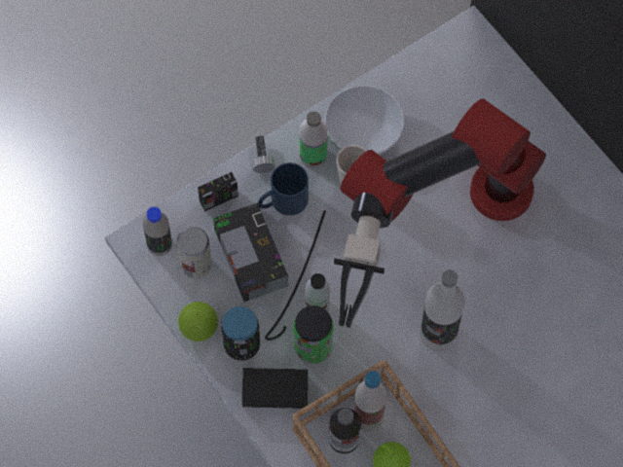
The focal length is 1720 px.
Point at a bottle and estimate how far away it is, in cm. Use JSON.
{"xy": [157, 232], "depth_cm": 347.8}
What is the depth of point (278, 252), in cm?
358.3
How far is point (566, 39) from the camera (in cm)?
353.3
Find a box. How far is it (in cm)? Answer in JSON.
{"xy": [250, 252], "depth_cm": 351.9}
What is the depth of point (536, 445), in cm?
341.2
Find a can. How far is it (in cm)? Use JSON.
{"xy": [194, 252], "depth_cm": 344.9}
